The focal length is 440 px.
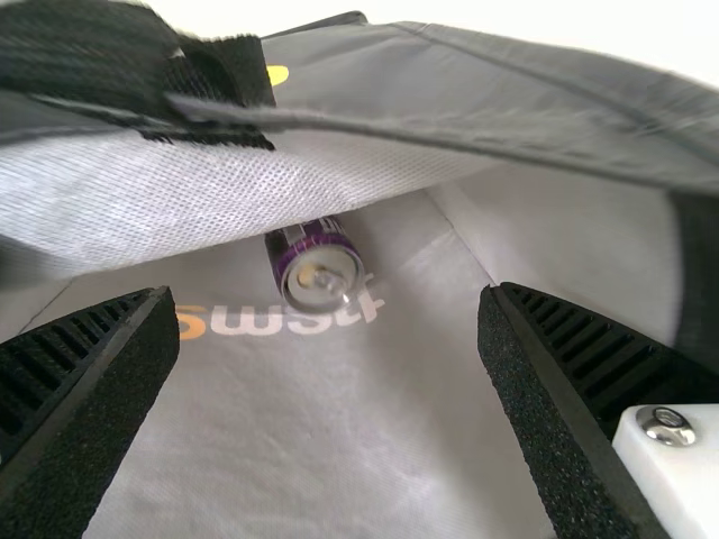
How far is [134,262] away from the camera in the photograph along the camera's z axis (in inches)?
4.60

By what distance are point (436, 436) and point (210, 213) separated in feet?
0.466

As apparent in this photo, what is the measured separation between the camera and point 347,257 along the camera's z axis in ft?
0.953

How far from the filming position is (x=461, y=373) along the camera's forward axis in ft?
0.684

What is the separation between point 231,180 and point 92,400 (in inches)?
2.17

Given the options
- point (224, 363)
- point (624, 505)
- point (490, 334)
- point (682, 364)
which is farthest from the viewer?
point (224, 363)

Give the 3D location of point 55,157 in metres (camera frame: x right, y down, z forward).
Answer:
(-0.067, -0.024, 0.095)

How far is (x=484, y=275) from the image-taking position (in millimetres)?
237

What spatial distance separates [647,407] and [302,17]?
0.481 m

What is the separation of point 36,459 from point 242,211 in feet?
0.220

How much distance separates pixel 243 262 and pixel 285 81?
0.600 ft

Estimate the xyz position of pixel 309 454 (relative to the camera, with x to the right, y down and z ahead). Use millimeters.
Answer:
(-24, 86, 205)

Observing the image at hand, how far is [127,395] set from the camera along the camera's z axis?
8.9 cm

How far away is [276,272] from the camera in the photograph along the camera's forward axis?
282mm

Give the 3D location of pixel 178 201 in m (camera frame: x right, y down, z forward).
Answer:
(-0.045, -0.016, 0.107)

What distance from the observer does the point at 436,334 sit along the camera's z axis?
0.235 metres

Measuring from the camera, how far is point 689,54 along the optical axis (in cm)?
23.3

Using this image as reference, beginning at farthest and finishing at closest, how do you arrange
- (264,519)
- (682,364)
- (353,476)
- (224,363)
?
(224,363)
(353,476)
(264,519)
(682,364)

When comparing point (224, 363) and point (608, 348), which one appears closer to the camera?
point (608, 348)

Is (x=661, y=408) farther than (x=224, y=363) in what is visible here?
No

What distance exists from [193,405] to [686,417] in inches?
8.35

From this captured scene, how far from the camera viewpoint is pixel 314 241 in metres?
0.278

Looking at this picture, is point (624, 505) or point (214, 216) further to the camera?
point (214, 216)
